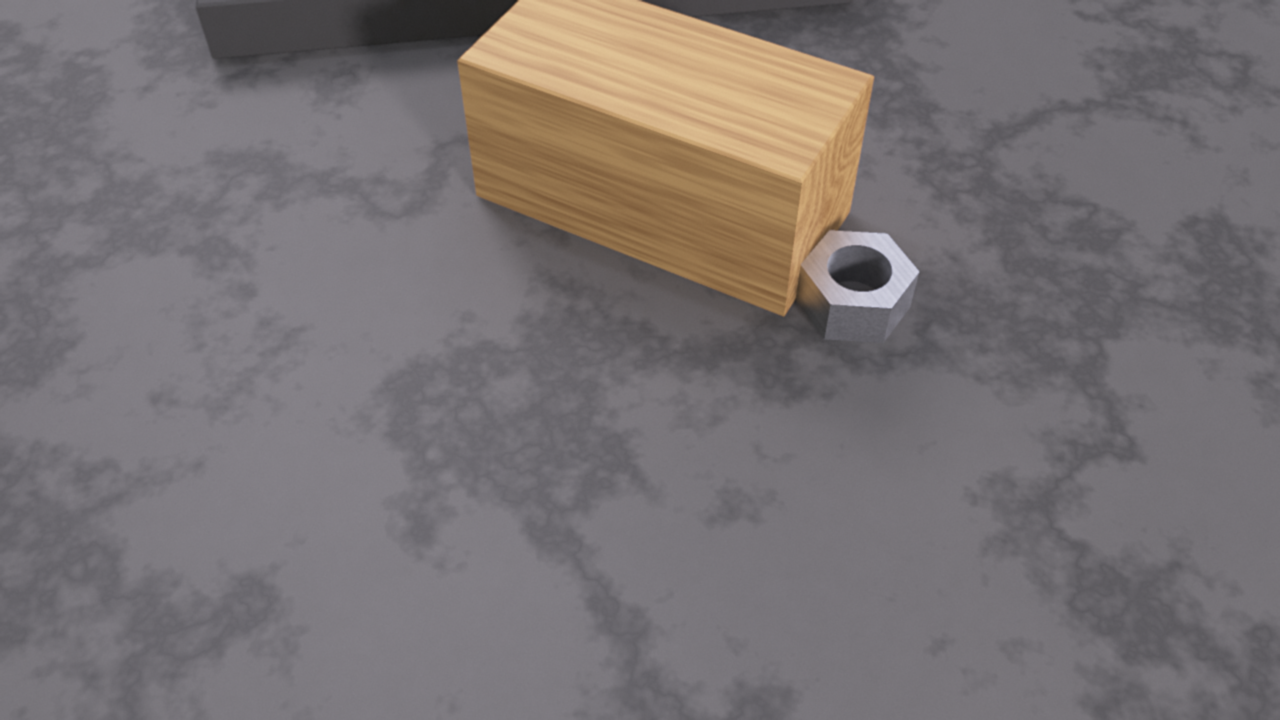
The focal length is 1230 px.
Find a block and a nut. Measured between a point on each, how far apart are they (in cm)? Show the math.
Block: pixel (666, 139), depth ≈ 29.3 cm
Nut: pixel (865, 268), depth ≈ 32.0 cm
Offset across the image ≈ 6.0 cm
Depth offset = 32.0 - 29.3 = 2.7 cm
Straight-line distance = sqrt(offset across the image^2 + depth offset^2) = sqrt(6.0^2 + 2.7^2) = 6.6 cm
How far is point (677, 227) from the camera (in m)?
0.313
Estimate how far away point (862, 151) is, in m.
0.358
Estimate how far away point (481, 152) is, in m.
0.331
